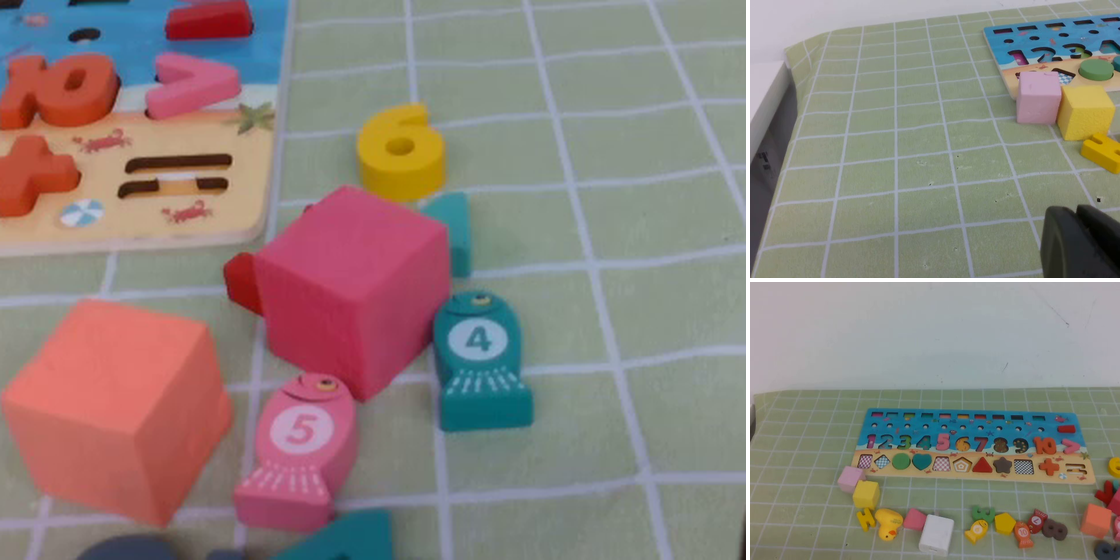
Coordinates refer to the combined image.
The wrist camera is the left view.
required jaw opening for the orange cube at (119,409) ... 0.054 m
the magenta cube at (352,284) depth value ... 0.266 m
